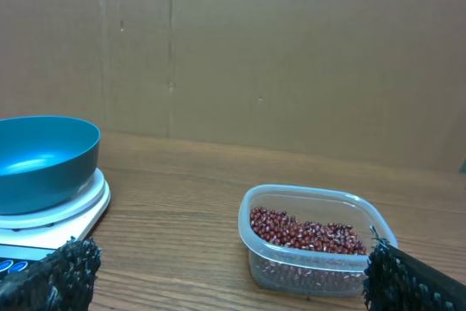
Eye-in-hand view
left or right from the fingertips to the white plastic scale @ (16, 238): left
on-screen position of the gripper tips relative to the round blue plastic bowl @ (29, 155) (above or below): below
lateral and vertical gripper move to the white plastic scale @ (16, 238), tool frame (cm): 23.7 left and 13.6 down
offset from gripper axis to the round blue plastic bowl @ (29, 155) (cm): 30.1 left and 9.7 down
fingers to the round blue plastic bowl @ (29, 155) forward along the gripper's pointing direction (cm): 29.2
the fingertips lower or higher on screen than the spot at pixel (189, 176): lower
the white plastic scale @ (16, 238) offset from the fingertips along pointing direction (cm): 16.1
